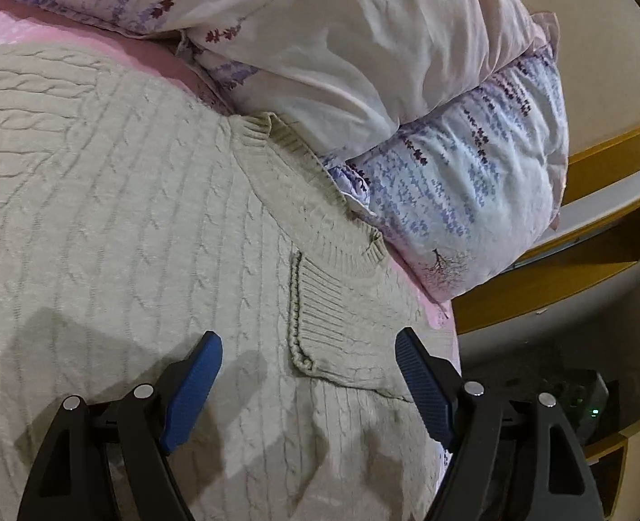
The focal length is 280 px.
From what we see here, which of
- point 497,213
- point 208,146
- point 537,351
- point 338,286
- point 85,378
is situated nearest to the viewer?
point 85,378

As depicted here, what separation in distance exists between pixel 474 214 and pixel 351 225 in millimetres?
178

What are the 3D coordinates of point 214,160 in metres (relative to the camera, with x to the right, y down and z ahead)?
(-0.063, -0.060, 0.150)

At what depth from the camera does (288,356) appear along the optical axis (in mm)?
155

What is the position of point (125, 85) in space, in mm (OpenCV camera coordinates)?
(-107, -97, 102)

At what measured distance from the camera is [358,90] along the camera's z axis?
0.591 feet

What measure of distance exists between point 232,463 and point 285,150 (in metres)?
0.214

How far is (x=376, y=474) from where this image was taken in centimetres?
18.2

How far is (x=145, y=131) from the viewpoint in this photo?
0.368ft

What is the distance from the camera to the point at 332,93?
0.173 metres

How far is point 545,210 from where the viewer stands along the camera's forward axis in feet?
1.219

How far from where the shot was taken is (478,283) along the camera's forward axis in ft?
1.523

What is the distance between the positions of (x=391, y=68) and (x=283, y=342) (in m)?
0.202

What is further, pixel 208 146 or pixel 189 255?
pixel 208 146

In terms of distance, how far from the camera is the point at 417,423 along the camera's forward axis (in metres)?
0.271

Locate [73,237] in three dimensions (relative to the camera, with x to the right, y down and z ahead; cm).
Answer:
(-9.3, -0.9, 7.4)

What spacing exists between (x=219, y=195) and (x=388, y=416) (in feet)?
0.775

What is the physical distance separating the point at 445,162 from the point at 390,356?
22.0cm

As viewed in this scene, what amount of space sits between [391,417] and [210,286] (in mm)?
214

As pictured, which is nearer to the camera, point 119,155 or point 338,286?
point 119,155

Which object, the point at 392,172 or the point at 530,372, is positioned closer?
the point at 392,172

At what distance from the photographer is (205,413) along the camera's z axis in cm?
9.9

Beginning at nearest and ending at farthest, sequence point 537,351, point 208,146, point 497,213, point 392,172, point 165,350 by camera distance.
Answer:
point 165,350 < point 208,146 < point 392,172 < point 497,213 < point 537,351
